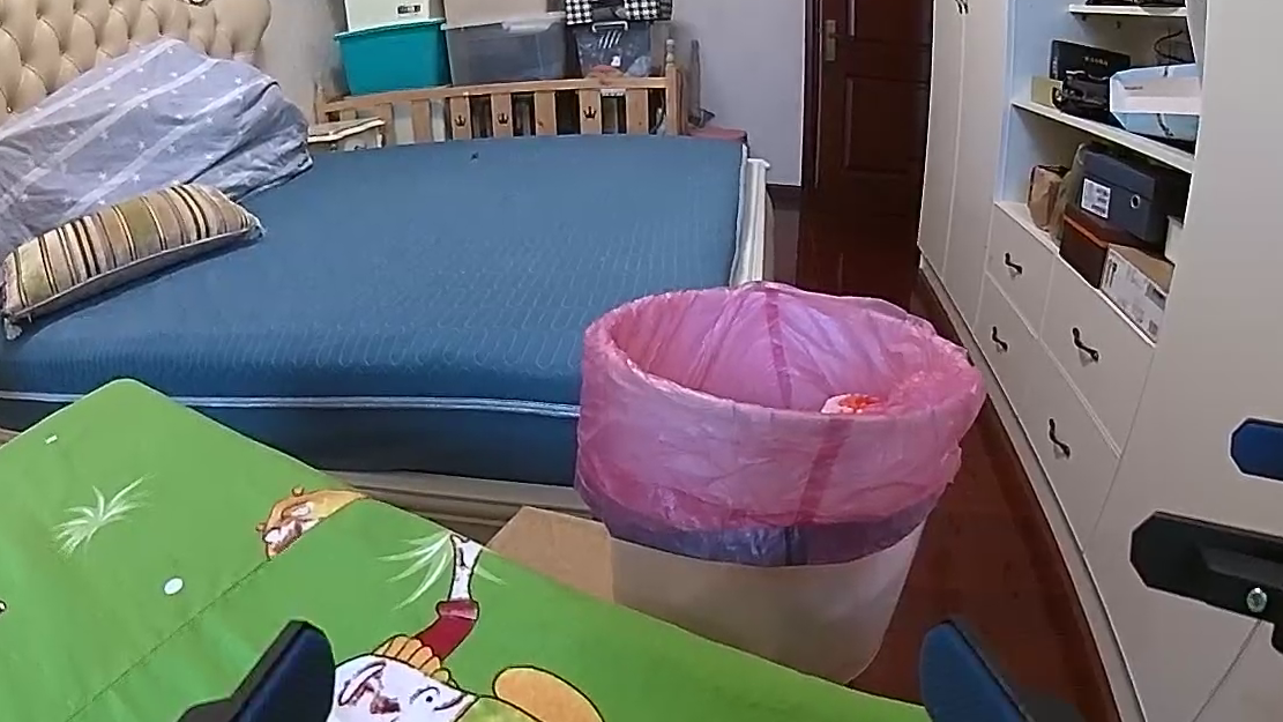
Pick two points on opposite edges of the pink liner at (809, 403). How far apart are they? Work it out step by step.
Physical size ~ 22.8 cm
Edges: (580, 417), (985, 394)
Size in pixels = sqrt((985 - 580)**2 + (417 - 394)**2) = 406 px
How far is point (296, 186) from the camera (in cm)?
167.7
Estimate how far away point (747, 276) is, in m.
1.210
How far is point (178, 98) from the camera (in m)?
1.479
